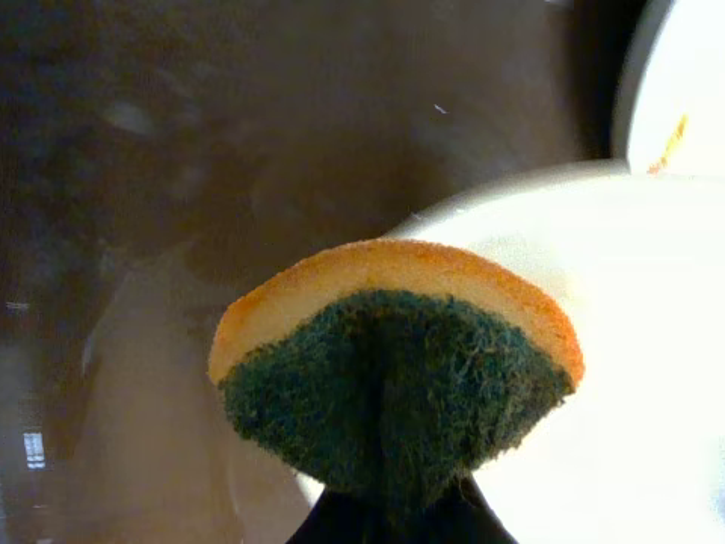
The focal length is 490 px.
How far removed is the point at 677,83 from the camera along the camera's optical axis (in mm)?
220

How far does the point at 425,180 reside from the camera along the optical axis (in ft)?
0.65

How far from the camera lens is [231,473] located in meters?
0.21

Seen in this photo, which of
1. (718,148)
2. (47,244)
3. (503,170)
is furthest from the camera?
(718,148)

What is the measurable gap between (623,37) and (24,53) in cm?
22.4

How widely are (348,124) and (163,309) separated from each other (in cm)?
9.3

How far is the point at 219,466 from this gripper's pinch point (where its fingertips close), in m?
0.14

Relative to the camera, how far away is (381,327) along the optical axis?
7.2 cm

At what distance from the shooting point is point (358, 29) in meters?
0.17

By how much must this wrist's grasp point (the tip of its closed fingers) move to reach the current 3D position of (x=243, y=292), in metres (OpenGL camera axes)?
(-0.051, 0.026, -0.093)

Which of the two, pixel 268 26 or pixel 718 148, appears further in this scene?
pixel 718 148

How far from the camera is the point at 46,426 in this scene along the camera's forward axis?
0.18 meters

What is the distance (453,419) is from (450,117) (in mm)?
153

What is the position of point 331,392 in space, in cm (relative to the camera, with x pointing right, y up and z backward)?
(-0.4, -1.8, -7.3)

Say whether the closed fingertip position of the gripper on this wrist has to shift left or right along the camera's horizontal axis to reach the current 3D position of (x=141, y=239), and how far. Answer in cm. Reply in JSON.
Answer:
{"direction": "left", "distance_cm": 8.0}

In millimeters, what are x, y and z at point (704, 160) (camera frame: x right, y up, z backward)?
(187, 61, -251)

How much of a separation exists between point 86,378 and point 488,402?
158 mm

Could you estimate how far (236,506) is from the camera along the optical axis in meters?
0.22

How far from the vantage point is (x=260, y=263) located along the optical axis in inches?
7.32

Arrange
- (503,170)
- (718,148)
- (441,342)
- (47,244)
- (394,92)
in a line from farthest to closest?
(718,148) → (503,170) → (394,92) → (47,244) → (441,342)

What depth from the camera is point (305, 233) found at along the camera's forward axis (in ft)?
0.62

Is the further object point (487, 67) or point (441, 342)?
point (487, 67)

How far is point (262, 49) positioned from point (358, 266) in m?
0.12

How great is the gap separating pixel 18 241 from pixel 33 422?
0.06 metres

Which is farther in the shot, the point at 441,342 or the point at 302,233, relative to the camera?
the point at 302,233

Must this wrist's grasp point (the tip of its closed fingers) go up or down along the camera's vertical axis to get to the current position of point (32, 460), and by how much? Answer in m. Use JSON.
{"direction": "down", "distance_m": 0.032}

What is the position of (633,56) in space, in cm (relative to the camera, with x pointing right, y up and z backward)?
(11.4, 9.1, -19.6)
